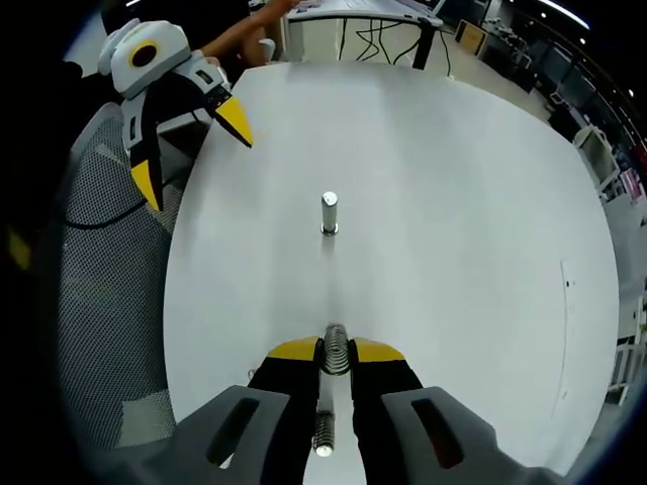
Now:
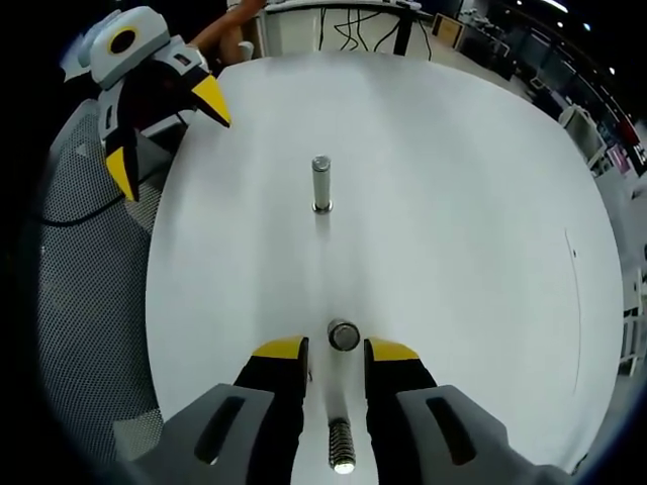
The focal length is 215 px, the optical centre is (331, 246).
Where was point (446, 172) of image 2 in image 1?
[448, 196]
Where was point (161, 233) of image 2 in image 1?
[181, 235]
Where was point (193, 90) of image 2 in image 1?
[217, 110]
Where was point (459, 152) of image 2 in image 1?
[464, 176]
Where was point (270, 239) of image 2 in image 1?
[282, 251]
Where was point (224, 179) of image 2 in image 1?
[242, 190]
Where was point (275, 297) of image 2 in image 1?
[284, 302]
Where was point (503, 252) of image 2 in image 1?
[494, 276]
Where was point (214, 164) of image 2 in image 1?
[233, 173]
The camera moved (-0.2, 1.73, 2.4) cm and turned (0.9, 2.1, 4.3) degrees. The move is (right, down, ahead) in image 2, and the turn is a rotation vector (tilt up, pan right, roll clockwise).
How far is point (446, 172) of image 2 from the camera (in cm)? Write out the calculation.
Same point in image 1: (448, 196)
Lens distortion: too large to triangulate
Depth by eye ~ 20.0 cm
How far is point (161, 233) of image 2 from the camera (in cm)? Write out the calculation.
Same point in image 1: (181, 235)
Lens distortion: too large to triangulate
Depth by eye ~ 17.2 cm
